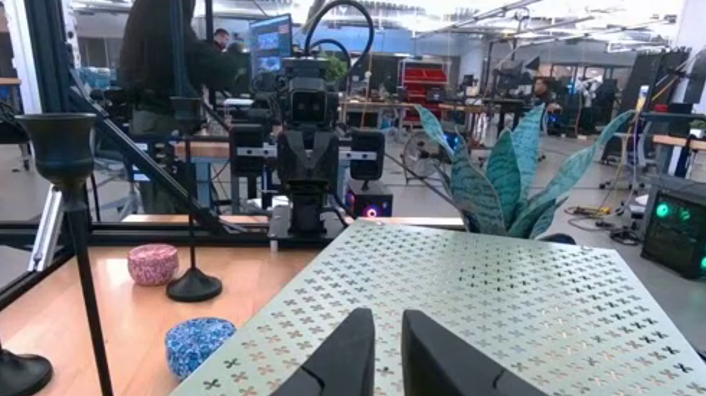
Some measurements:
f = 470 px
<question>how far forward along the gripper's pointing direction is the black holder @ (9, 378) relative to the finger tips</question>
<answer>22.6 centimeters along the approach axis.</answer>
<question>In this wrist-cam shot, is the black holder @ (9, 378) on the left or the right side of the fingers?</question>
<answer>Left, that's it.</answer>
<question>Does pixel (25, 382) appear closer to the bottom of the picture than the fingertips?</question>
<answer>Yes.</answer>
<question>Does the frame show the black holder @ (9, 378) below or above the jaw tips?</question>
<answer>The black holder @ (9, 378) appears below the jaw tips in the frame.</answer>
